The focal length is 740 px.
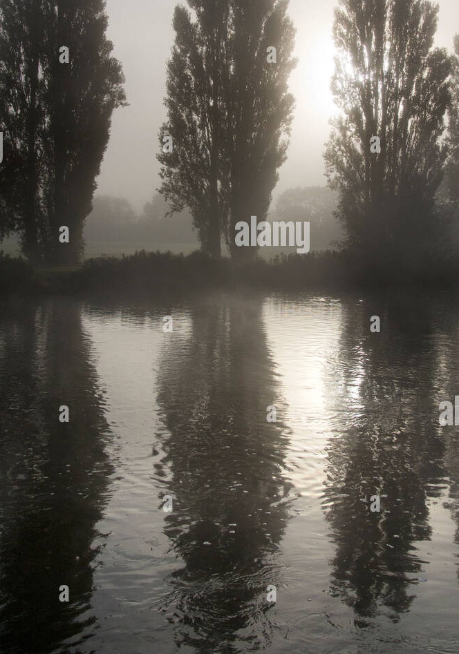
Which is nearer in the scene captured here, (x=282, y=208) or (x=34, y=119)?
(x=34, y=119)

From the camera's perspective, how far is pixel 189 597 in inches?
155

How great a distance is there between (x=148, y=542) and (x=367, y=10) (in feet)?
89.3

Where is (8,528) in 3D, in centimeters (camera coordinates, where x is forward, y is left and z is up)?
(494, 141, -128)

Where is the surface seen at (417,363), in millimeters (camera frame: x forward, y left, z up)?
(11301, -2881, -563)

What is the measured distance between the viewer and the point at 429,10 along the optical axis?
89.1 feet

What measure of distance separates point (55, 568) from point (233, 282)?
2235 centimetres

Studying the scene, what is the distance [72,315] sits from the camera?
18.0 m

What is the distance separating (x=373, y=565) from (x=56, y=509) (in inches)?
88.3

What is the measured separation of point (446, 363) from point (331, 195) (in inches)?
2591

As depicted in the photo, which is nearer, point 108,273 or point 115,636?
point 115,636

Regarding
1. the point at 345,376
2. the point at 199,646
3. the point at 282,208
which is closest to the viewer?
the point at 199,646

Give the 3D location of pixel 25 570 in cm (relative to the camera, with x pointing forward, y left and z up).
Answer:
(432, 113, -135)

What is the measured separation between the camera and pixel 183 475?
6.03 meters

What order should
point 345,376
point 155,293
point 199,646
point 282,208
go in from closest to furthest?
point 199,646 → point 345,376 → point 155,293 → point 282,208

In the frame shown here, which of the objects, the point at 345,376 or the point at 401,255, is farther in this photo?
the point at 401,255

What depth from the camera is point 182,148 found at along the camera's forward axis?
27.3 metres

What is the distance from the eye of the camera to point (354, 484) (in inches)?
229

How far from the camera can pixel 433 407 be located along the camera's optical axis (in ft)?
27.7

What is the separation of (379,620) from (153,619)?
110cm

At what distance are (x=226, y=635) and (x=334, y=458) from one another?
306 cm

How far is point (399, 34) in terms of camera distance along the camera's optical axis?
89.5ft

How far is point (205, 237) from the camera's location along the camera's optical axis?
27.5 m
